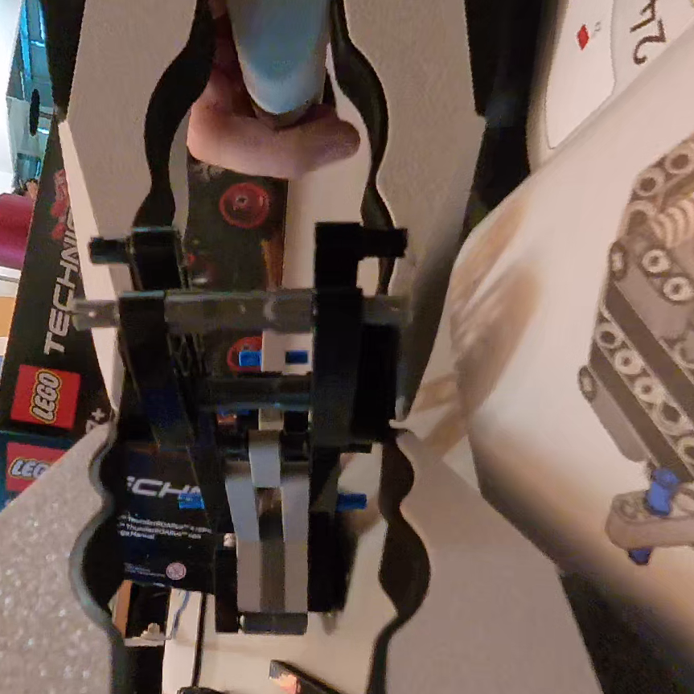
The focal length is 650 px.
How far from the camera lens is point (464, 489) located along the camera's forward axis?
0.113m

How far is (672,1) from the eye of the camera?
133 millimetres

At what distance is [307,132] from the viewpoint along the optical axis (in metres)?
0.217

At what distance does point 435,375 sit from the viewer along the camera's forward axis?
7.39 inches

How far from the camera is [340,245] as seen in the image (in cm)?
11.6

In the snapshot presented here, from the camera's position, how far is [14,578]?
8.0 centimetres

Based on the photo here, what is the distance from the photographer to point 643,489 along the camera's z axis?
0.095 m

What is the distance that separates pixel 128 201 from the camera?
147 millimetres

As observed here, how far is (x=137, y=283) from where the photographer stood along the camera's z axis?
11.9cm

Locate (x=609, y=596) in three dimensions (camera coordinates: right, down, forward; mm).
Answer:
(40, 39, 100)
